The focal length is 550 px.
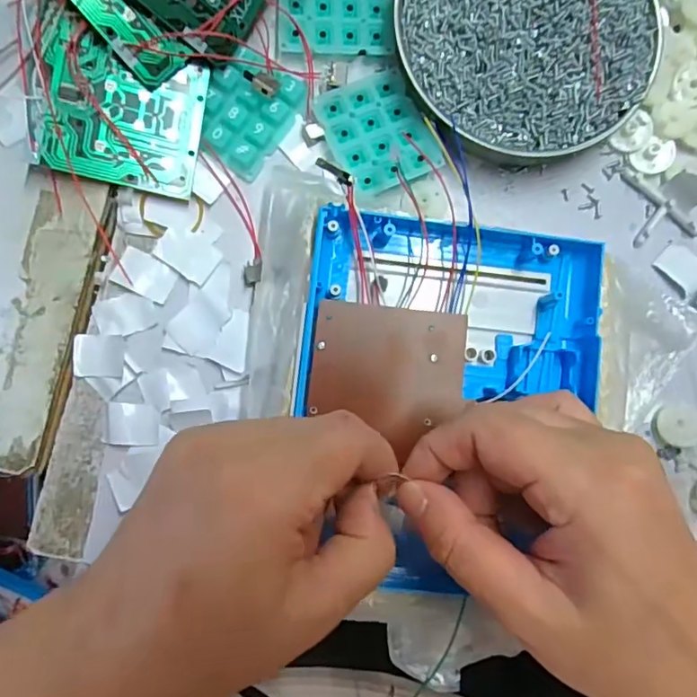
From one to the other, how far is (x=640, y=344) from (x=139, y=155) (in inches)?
10.51

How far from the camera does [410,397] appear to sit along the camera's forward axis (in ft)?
0.800

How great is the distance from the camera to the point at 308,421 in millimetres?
175

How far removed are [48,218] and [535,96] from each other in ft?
0.816

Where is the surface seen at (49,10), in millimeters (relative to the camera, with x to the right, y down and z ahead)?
(-135, -153, 247)

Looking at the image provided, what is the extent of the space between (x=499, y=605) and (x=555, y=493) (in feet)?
0.136

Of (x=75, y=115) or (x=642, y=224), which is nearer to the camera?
(x=75, y=115)

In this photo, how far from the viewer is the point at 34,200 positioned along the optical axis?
0.264m

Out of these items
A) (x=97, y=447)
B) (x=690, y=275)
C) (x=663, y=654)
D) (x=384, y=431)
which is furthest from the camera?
(x=690, y=275)

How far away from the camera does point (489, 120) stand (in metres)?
0.281

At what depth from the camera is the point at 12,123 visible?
0.262 metres

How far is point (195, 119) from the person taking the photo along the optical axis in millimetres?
273

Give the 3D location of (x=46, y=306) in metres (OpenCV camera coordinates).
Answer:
(-0.143, -0.020, 0.258)

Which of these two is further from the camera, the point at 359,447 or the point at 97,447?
the point at 97,447

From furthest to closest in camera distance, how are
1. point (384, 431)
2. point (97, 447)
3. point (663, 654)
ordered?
point (97, 447), point (384, 431), point (663, 654)

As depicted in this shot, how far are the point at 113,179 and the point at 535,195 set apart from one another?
217mm

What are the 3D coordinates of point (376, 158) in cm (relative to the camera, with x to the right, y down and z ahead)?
(1.5, -9.7, 28.1)

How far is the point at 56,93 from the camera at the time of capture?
0.250 meters

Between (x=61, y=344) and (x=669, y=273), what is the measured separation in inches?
12.35

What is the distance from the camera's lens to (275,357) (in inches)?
9.73

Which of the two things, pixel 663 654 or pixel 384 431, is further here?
pixel 384 431

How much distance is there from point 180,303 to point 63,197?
73 millimetres

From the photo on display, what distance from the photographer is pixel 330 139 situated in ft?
0.921
